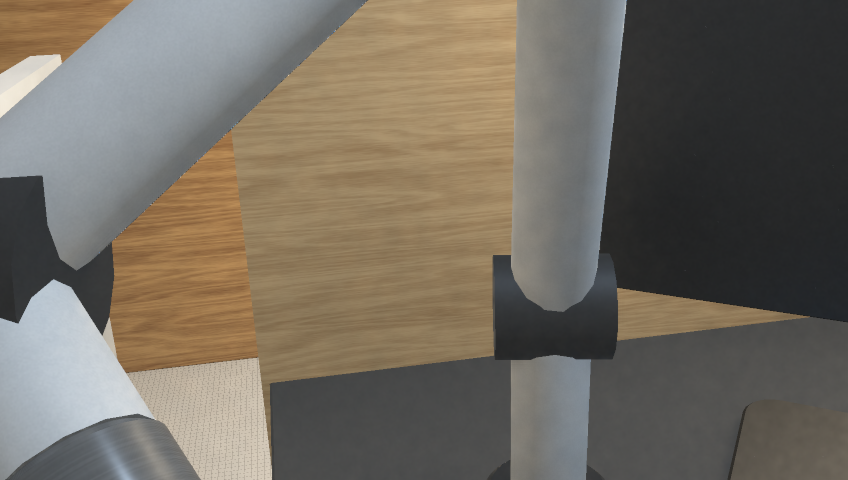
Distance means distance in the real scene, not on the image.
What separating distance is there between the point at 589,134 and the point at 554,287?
3.58 inches

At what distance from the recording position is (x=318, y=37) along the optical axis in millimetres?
254

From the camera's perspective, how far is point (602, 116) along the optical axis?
369 millimetres

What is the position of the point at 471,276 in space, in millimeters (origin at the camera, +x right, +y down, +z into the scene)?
(44, 33, 776)

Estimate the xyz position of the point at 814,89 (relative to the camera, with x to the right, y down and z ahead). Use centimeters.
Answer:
(21.9, -8.4, 47.3)

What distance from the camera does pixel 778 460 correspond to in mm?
567

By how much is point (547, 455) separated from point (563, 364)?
5.9 cm

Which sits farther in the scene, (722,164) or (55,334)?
(722,164)

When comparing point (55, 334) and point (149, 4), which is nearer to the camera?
point (55, 334)

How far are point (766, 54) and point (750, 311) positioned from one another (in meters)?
0.43

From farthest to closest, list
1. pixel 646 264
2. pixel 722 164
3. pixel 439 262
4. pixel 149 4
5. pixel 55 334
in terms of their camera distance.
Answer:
1. pixel 439 262
2. pixel 646 264
3. pixel 722 164
4. pixel 149 4
5. pixel 55 334

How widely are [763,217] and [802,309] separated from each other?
0.06 m

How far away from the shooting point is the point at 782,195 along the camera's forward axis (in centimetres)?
50.0

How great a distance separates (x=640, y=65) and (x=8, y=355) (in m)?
0.41

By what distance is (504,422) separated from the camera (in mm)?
639

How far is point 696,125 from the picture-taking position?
1.667 feet

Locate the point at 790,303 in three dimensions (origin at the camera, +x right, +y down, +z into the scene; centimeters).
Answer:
(22.5, 3.9, 52.0)

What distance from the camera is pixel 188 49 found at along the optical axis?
230mm

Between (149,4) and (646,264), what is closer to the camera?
(149,4)

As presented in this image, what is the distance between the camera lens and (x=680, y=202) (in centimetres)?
52.8

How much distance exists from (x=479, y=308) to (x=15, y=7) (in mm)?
1449

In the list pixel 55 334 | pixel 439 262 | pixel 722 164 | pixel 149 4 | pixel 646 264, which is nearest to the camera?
pixel 55 334

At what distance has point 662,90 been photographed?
510mm
